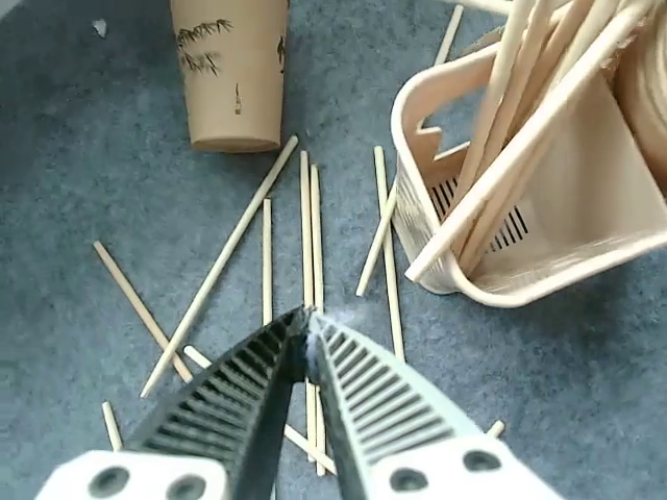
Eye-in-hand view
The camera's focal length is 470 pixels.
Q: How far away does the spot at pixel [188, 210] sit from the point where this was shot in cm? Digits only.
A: 31.6
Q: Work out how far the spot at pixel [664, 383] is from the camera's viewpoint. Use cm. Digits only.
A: 27.6
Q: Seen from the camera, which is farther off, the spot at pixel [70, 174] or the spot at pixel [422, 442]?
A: spot at pixel [70, 174]
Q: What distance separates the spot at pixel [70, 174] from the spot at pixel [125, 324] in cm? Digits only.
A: 11.2
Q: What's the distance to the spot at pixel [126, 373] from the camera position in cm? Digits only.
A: 31.1
